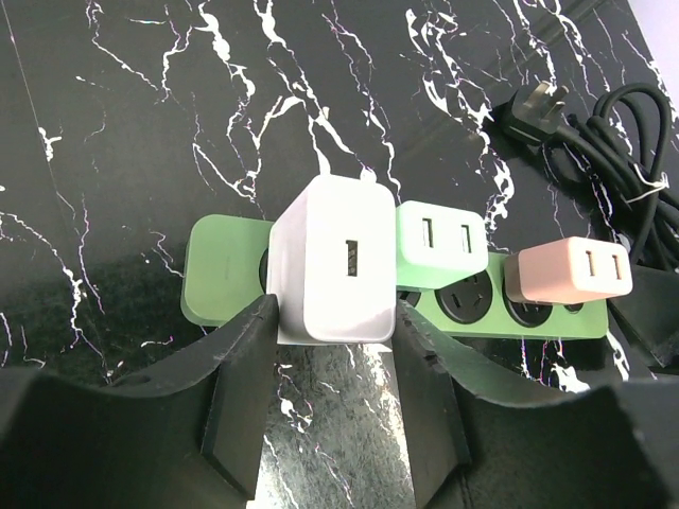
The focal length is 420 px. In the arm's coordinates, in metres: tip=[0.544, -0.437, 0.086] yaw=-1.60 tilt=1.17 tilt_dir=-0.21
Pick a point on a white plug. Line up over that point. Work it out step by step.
White plug: at (334, 260)
Where the gripper would land: (335, 312)
Offset right in the image: about -0.009 m
Offset up in the image: about 0.014 m
Image right, in the arm's axes = (cos(yaw), sin(yaw)) = (cos(-1.60), sin(-1.60)) = (-0.029, -1.000)
Image up, in the arm's axes = (-sin(yaw), cos(yaw)) = (1.000, -0.029)
Move = offset right * image right + offset up * image up = -0.009 * (-0.029, -1.000) + 0.014 * (1.000, -0.029) = (0.014, 0.009) m
Goal = tip + move = (0.544, -0.437) + (0.014, 0.009) = (0.558, -0.428) m
Distance to move = sqrt(0.014^2 + 0.009^2) = 0.017 m
Already lined up (within 0.02 m)? 0.017 < 0.02, so yes
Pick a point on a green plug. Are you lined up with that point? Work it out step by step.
Green plug: at (440, 244)
Where the gripper would land: (335, 312)
Offset right in the image: about 0.037 m
Offset up in the image: about 0.027 m
Image right, in the arm's axes = (cos(yaw), sin(yaw)) = (cos(-1.60), sin(-1.60)) = (-0.029, -1.000)
Image up, in the arm's axes = (-sin(yaw), cos(yaw)) = (1.000, -0.029)
Move = offset right * image right + offset up * image up = 0.037 * (-0.029, -1.000) + 0.027 * (1.000, -0.029) = (0.026, -0.038) m
Goal = tip + move = (0.544, -0.437) + (0.026, -0.038) = (0.570, -0.475) m
Distance to move = sqrt(0.026^2 + (-0.038)^2) = 0.046 m
Lined up (within 0.02 m)? 0.046 >= 0.02, so no
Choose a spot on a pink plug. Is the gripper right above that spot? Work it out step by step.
Pink plug: at (568, 276)
Where the gripper would land: (335, 312)
Offset right in the image: about 0.110 m
Offset up in the image: about 0.023 m
Image right, in the arm's axes = (cos(yaw), sin(yaw)) = (cos(-1.60), sin(-1.60)) = (-0.029, -1.000)
Image up, in the arm's axes = (-sin(yaw), cos(yaw)) = (1.000, -0.029)
Move = offset right * image right + offset up * image up = 0.110 * (-0.029, -1.000) + 0.023 * (1.000, -0.029) = (0.020, -0.111) m
Goal = tip + move = (0.544, -0.437) + (0.020, -0.111) = (0.564, -0.548) m
Distance to move = sqrt(0.020^2 + (-0.111)^2) = 0.113 m
Lined up (within 0.02 m)? 0.113 >= 0.02, so no
